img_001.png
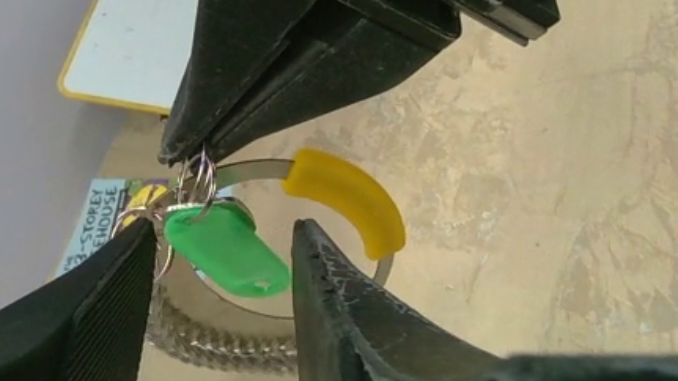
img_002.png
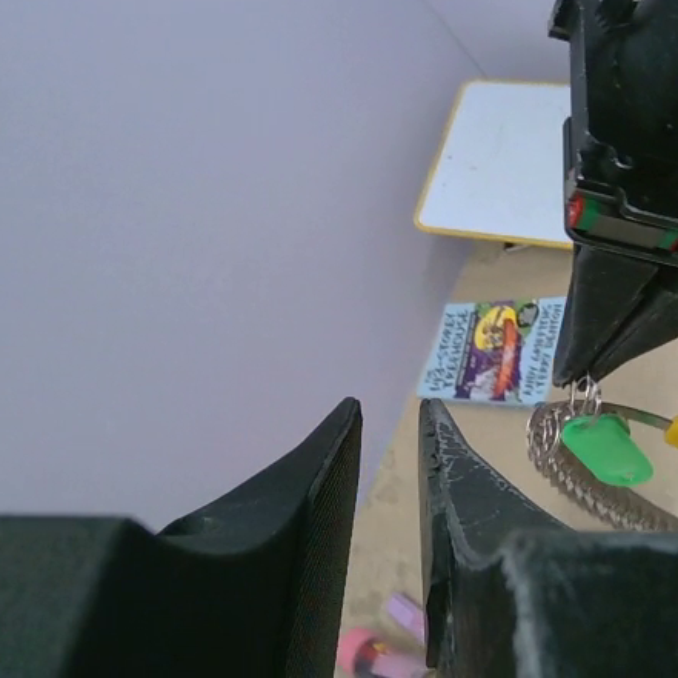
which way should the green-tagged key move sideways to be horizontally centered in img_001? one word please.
right
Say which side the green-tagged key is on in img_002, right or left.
right
